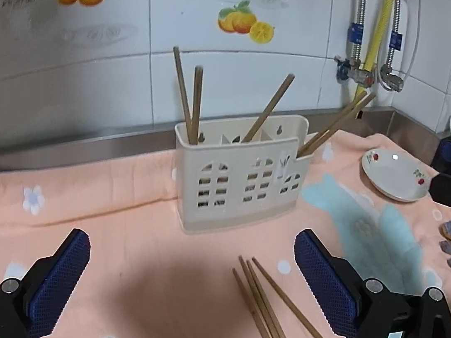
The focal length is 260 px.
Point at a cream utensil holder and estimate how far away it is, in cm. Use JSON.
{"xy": [241, 176], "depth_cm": 31.2}
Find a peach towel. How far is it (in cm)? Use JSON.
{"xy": [127, 207], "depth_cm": 38.2}
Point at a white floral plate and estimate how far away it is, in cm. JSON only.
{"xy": [395, 174], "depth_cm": 45.1}
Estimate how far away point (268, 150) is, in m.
0.299
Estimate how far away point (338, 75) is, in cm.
44.5
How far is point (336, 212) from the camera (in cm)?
38.4
